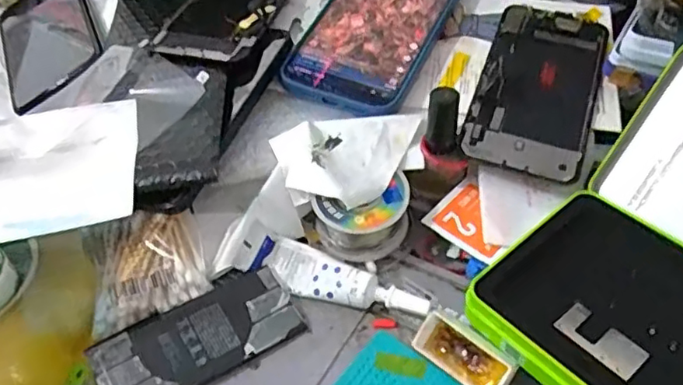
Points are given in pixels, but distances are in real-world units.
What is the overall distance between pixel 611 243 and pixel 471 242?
7.3cm

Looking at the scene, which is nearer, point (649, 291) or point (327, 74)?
point (649, 291)

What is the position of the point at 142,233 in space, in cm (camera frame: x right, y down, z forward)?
(-10.9, 2.3, 34.2)

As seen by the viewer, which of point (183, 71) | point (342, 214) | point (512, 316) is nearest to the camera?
point (512, 316)

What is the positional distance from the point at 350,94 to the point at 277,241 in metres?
0.103

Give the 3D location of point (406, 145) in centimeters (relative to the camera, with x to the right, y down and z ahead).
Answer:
(3.9, -2.8, 36.5)

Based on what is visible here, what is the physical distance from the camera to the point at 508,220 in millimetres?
346

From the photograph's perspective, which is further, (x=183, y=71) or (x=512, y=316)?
(x=183, y=71)

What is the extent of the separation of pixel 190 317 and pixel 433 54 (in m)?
0.228

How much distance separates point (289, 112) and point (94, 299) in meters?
0.156

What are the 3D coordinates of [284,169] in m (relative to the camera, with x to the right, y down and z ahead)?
(-0.032, -0.013, 0.352)

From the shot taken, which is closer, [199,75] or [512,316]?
[512,316]

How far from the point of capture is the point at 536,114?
370 mm

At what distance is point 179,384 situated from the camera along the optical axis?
0.299 m

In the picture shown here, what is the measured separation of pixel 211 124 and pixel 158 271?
8.8 centimetres

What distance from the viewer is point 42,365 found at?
0.314 meters

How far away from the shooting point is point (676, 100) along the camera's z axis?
0.330 m

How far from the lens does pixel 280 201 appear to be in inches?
13.83

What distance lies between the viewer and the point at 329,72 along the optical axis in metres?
0.390

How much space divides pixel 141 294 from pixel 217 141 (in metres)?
0.092

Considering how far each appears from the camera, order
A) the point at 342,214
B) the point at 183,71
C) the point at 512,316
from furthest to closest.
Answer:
the point at 183,71, the point at 342,214, the point at 512,316

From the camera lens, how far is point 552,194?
355mm

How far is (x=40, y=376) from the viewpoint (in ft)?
1.038
